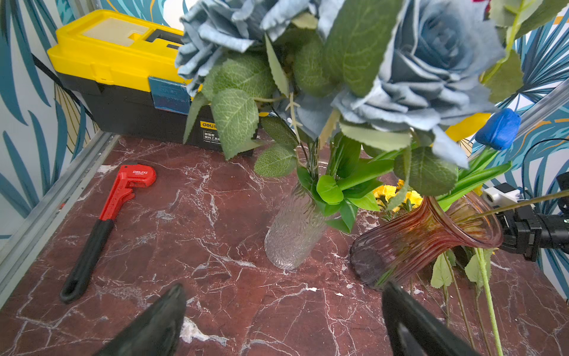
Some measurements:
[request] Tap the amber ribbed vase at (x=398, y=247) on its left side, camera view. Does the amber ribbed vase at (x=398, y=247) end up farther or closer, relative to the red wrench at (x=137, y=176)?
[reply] farther
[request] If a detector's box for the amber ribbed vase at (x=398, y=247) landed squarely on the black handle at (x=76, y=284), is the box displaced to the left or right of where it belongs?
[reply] left
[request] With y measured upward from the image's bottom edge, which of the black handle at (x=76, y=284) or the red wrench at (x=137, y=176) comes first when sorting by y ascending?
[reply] the black handle
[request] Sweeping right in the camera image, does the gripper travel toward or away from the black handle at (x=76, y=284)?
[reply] away from
